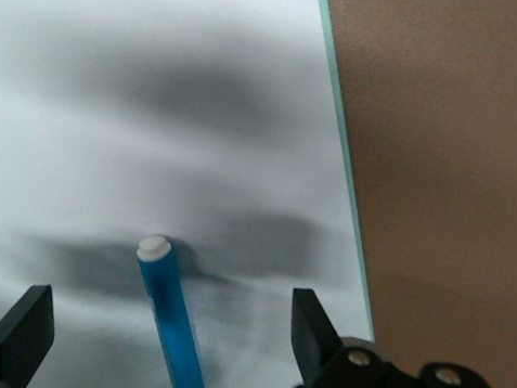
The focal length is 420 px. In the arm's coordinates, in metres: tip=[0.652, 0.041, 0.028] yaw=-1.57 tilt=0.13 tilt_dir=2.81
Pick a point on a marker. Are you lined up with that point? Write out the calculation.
Marker: pixel (170, 324)
Going straight down, the gripper lands at: (181, 270)
Error right in the image ≈ -0.005 m
Error up in the image ≈ -0.024 m
Image right, in the arm's axes = (cos(yaw), sin(yaw)) = (cos(-1.57), sin(-1.57)) = (0.001, -1.000)
Image up, in the arm's axes = (-sin(yaw), cos(yaw)) = (1.000, 0.001)
Move = error right * image right + error up * image up = -0.005 * (0.001, -1.000) + (-0.024) * (1.000, 0.001) = (-0.024, 0.005) m
Target = tip + move = (0.652, 0.041) + (-0.024, 0.005) = (0.628, 0.046) m
Length of the move = sqrt((-0.024)^2 + 0.005^2) = 0.025 m
Lined up (within 0.02 m)? 0.025 >= 0.02, so no
